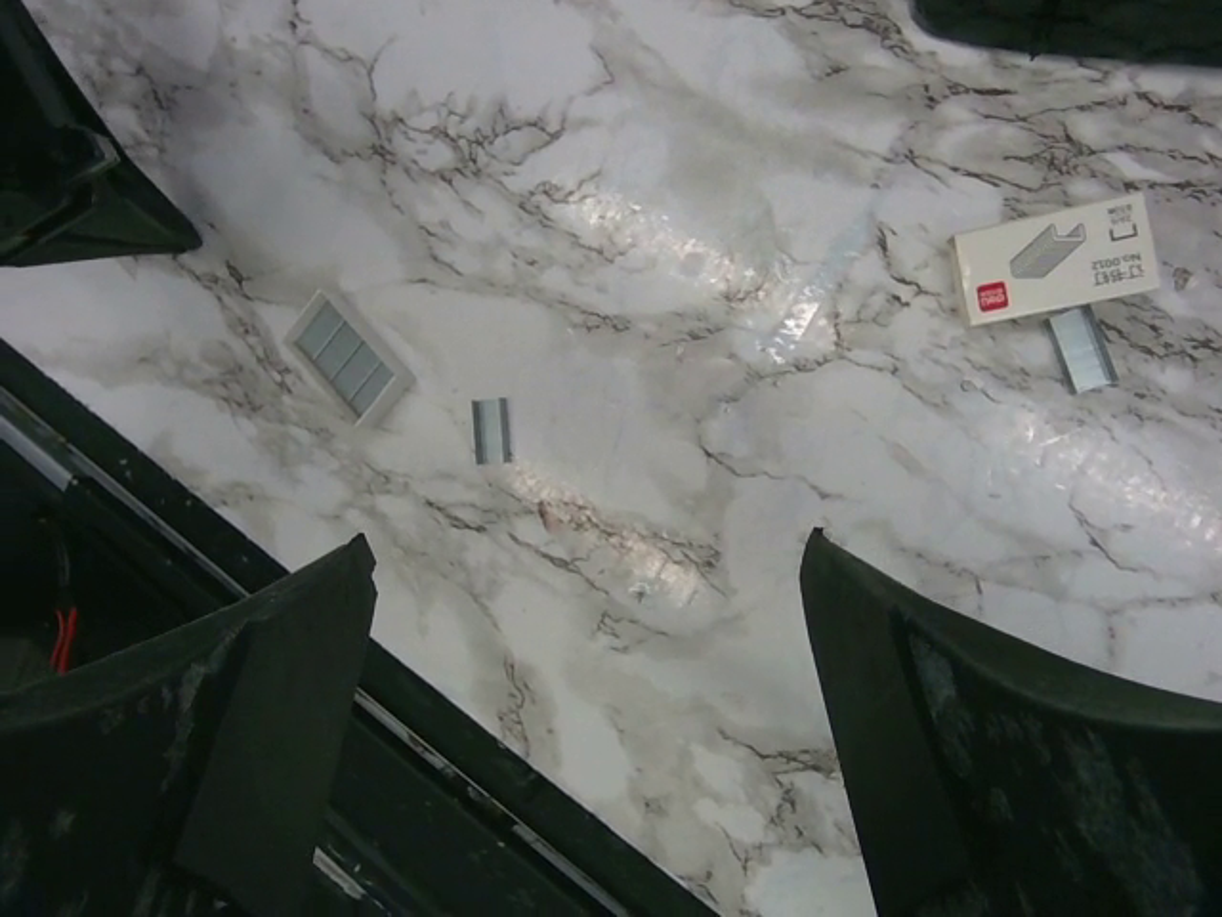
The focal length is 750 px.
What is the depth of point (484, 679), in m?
0.312
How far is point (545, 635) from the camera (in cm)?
30.3
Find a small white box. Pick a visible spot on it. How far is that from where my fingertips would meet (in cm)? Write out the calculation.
Where the fingertips would meet: at (585, 562), depth: about 14.9 cm
Small white box: at (1075, 256), depth: about 23.0 cm
Ahead = object depth - fingertip depth = 23.0 - 14.9 = 8.1 cm
Right of the fingertips: about 14.9 cm
Down from the fingertips: about -8.3 cm
Total distance = sqrt(ahead^2 + right^2 + down^2) = sqrt(8.1^2 + 14.9^2 + (-8.3)^2) = 18.9 cm
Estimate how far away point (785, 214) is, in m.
0.270
